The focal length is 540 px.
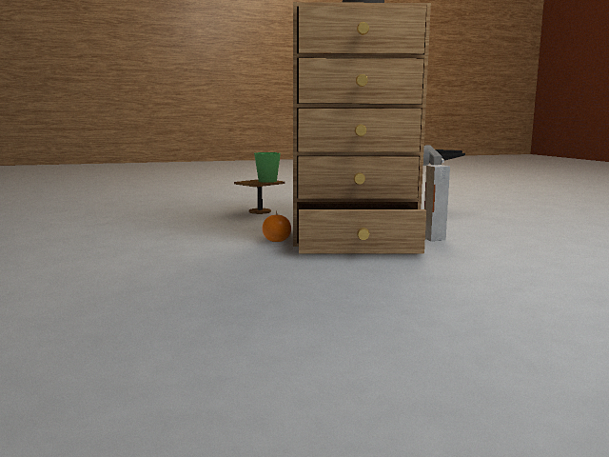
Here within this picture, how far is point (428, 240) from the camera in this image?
1409 mm

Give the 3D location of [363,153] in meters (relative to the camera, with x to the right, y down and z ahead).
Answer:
(0.139, -0.178, 1.293)

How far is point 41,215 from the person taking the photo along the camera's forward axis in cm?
173.4

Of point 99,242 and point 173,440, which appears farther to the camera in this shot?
point 99,242

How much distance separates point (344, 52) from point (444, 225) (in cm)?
50.2

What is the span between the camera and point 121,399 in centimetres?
61.6

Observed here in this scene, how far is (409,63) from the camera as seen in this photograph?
124.1 cm

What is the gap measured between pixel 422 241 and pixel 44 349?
0.802m

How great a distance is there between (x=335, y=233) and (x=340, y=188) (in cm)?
13.3

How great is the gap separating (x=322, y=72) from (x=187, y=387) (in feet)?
2.721

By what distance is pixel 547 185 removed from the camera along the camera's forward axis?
2.545 metres

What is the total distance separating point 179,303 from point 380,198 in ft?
1.901

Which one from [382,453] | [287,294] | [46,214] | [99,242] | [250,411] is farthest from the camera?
[46,214]

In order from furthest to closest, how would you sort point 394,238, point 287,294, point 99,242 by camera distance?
point 99,242 → point 394,238 → point 287,294

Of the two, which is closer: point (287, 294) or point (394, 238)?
point (287, 294)

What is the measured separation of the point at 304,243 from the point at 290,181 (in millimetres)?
1458

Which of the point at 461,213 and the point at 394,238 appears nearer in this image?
the point at 394,238

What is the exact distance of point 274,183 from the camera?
1.766 m

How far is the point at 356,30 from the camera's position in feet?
4.019

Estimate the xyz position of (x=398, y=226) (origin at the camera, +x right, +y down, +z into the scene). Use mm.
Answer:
(211, -5, 1220)

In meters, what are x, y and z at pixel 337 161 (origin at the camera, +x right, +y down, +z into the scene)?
(0.078, -0.159, 1.284)

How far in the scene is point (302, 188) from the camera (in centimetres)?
129.6

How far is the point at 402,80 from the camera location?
1249 millimetres
